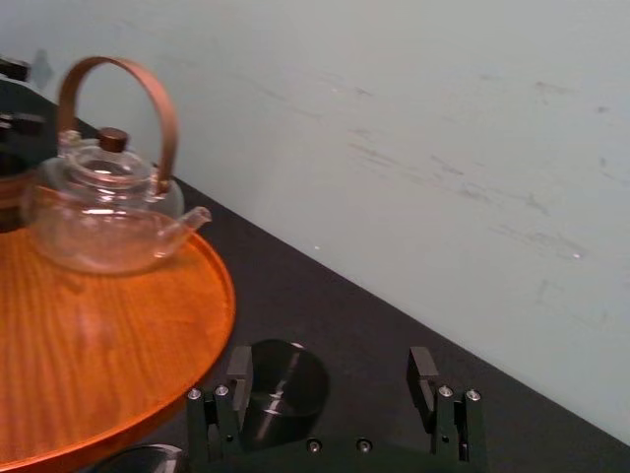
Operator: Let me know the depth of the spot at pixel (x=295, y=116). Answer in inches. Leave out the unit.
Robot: 19.9
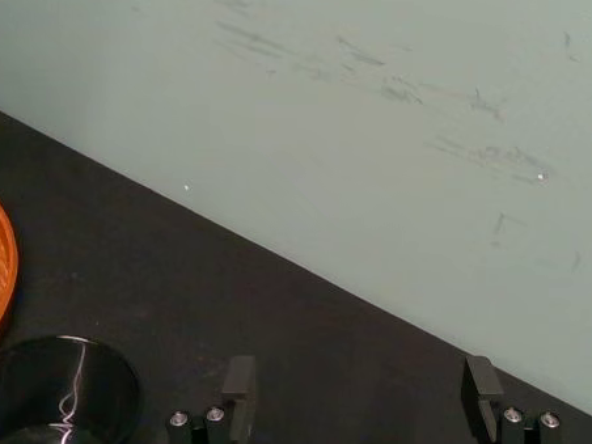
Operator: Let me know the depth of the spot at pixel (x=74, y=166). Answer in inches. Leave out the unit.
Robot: 19.2
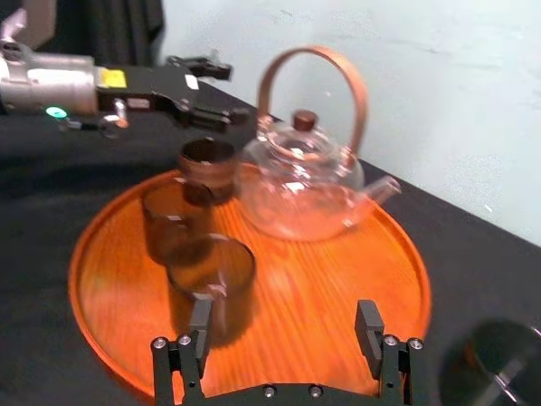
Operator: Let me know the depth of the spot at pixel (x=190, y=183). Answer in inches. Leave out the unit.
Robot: 14.4
